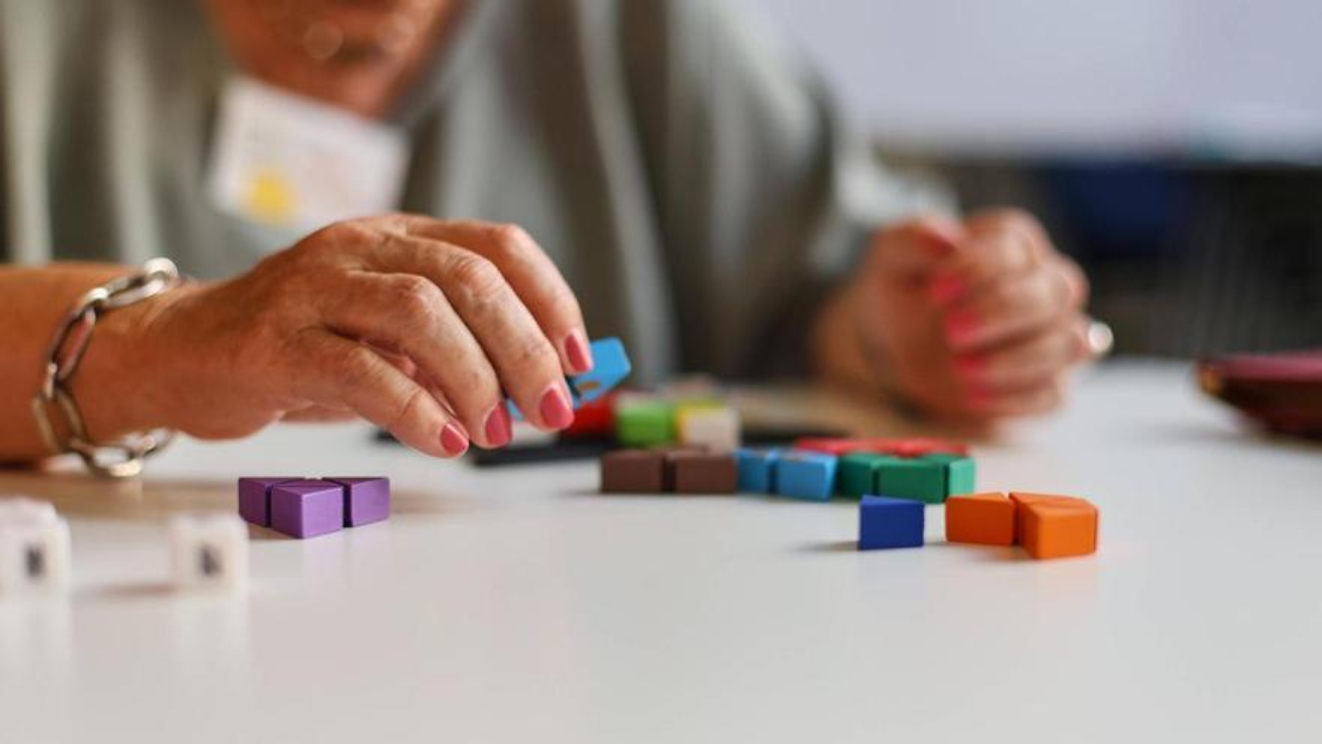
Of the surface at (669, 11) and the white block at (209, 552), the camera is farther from the surface at (669, 11).
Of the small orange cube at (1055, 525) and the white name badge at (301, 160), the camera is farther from the white name badge.
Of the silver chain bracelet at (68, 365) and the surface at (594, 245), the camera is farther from the surface at (594, 245).
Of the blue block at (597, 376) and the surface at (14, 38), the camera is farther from the surface at (14, 38).
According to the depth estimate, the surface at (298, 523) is 67 cm from the camera.
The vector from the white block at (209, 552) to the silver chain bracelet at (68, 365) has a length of 18 cm.
